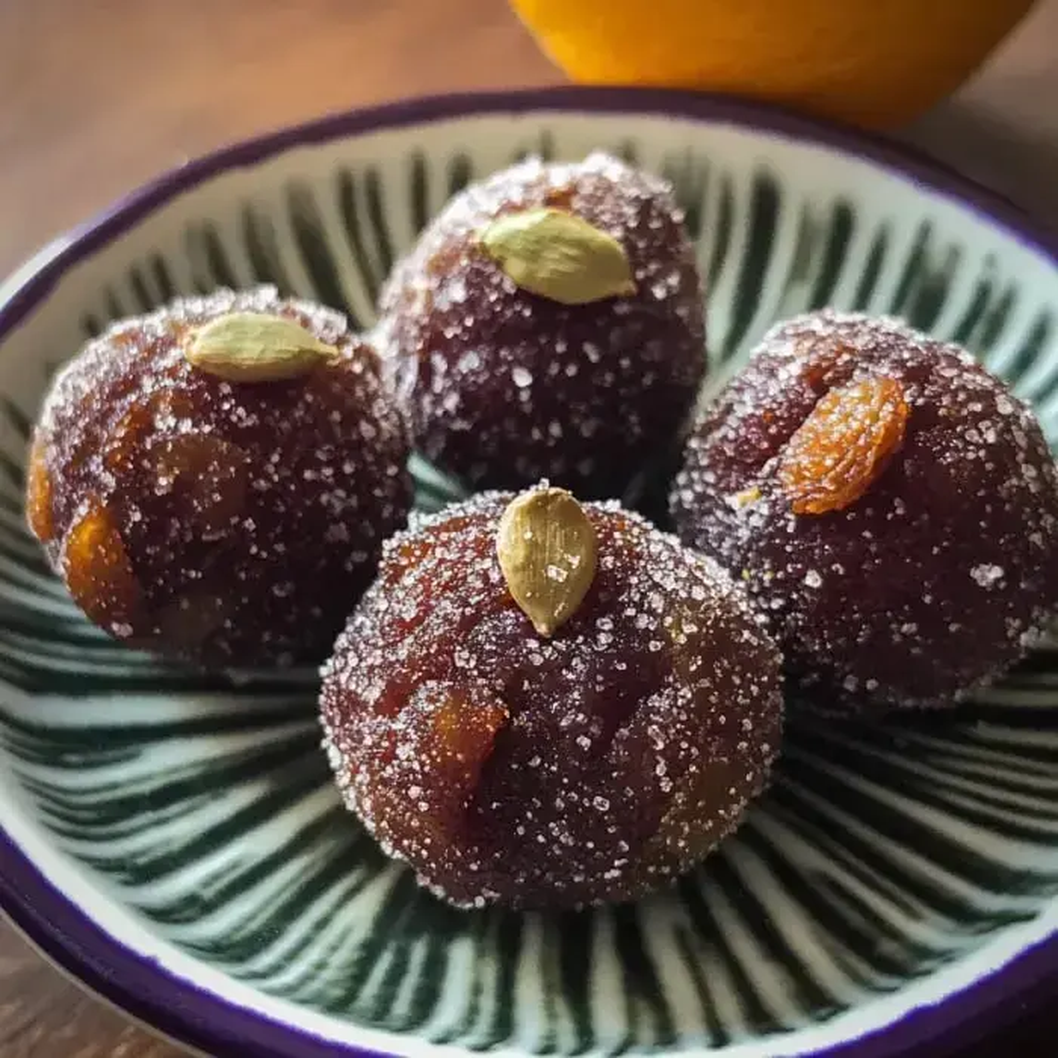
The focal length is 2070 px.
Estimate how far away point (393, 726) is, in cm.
16.4
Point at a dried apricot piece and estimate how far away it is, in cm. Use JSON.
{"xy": [844, 445], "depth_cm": 17.3}
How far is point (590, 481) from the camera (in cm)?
19.5
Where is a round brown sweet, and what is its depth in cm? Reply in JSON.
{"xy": [549, 715], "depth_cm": 16.1}
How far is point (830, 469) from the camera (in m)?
0.17
